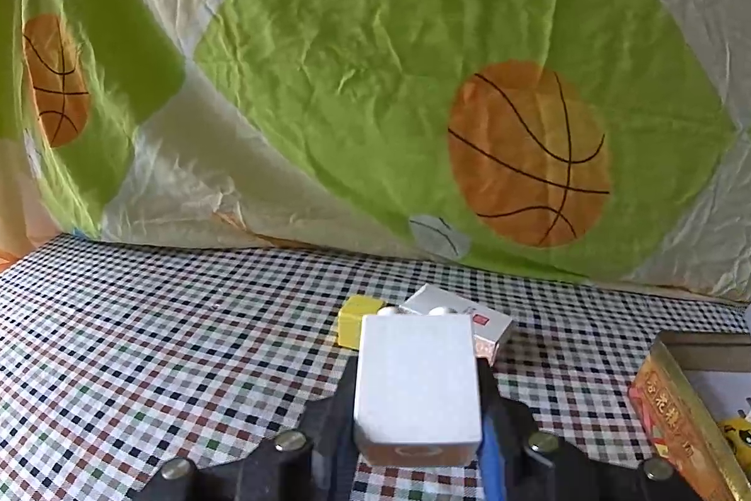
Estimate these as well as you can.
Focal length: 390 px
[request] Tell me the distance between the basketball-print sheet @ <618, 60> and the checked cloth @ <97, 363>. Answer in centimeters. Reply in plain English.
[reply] Going straight from the basketball-print sheet @ <618, 60> to the checked cloth @ <97, 363> covers 47.4 centimeters.
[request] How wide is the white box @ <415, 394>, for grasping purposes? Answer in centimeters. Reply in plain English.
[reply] The estimated width of the white box @ <415, 394> is 3.1 centimeters.
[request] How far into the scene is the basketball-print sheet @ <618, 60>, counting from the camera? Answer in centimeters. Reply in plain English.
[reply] The camera is separated from the basketball-print sheet @ <618, 60> by 26.1 centimeters.
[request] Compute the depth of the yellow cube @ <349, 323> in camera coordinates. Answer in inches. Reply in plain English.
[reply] The yellow cube @ <349, 323> lies at roughly 10.1 inches from the camera.
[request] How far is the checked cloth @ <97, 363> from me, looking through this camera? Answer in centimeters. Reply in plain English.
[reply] Relative to the camera, the checked cloth @ <97, 363> sits at a depth of 20.1 centimeters.
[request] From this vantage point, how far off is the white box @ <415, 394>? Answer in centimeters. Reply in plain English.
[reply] The distance from the camera to the white box @ <415, 394> is 9.3 centimeters.
